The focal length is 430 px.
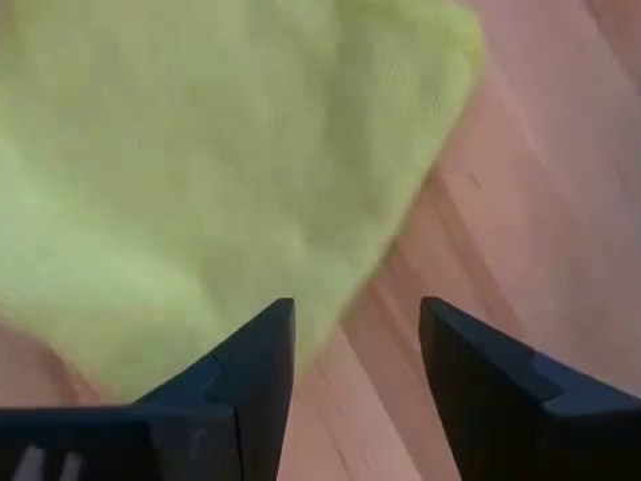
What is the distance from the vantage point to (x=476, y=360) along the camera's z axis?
0.076 metres

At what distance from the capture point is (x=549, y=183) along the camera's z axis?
5.83 inches

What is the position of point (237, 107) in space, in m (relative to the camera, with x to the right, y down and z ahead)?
(-0.029, -0.047, 0.153)

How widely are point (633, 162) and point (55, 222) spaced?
0.201m

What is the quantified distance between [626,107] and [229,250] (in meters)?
0.147

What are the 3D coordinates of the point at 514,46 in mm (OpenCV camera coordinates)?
(70, -70, 155)

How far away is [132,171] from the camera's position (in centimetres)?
15.0

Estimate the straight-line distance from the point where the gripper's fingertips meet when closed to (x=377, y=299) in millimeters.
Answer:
36

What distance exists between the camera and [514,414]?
2.54 inches

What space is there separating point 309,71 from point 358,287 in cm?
7.8

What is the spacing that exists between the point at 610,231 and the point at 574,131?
0.120ft

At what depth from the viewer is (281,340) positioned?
0.082 metres

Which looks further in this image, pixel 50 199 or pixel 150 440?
pixel 50 199

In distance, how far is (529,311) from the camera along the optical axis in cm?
14.3

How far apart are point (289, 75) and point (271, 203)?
0.154ft

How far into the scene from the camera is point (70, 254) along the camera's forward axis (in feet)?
0.481

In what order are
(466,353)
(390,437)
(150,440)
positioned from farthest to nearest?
(390,437) → (466,353) → (150,440)

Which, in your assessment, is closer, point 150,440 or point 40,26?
point 150,440

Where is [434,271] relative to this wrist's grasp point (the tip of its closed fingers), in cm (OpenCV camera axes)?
(2.8, -0.8, 3.6)

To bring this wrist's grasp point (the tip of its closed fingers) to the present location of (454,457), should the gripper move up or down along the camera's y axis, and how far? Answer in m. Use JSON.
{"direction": "down", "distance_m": 0.025}

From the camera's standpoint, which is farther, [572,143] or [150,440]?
[572,143]

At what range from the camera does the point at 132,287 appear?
0.145 metres

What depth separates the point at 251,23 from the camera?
0.157 meters

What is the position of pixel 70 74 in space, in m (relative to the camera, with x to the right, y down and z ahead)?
(-0.091, -0.060, 0.155)

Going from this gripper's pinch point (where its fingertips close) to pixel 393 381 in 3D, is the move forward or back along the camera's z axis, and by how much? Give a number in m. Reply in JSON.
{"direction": "forward", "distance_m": 0.031}

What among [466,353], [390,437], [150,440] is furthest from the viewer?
[390,437]

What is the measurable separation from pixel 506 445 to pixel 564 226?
10.3 cm
